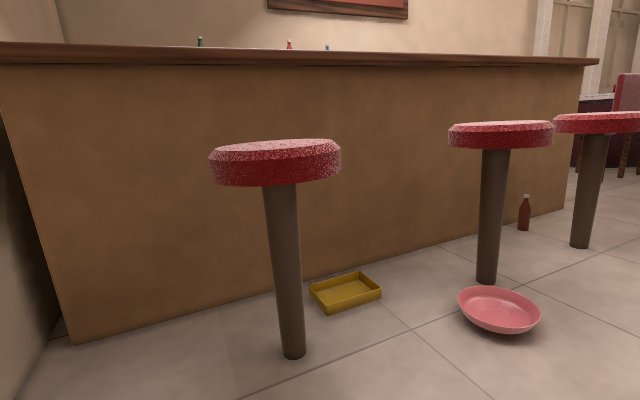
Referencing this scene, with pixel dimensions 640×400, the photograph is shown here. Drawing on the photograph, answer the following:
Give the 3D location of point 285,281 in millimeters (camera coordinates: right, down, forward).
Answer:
(-102, 240, 932)

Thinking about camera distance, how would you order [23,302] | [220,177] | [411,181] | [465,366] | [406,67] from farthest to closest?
[411,181]
[406,67]
[23,302]
[465,366]
[220,177]

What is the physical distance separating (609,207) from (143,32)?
3529mm

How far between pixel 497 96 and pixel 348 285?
1324mm

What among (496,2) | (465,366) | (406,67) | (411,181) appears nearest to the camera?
(465,366)

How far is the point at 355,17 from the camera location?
2876mm

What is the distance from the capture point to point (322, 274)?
151.0 cm

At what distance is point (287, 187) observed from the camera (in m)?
0.863

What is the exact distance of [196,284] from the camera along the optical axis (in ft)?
4.157

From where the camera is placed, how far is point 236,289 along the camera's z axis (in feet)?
4.407

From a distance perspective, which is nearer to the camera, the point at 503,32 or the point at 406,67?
the point at 406,67

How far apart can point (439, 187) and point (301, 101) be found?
89.9cm

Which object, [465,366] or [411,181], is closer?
[465,366]

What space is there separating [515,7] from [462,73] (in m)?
3.008

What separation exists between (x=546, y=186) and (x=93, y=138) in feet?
8.207

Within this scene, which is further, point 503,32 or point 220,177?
point 503,32

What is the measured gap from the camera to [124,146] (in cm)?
106.7

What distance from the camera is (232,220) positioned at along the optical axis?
1.274 metres

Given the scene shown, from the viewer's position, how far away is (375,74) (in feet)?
4.610

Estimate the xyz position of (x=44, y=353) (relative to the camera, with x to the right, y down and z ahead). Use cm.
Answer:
(-96.8, 54.0, 111.1)

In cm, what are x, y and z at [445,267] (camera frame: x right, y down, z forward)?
(61.0, 32.8, 153.6)

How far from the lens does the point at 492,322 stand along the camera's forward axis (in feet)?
3.661

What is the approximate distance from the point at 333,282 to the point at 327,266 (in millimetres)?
120
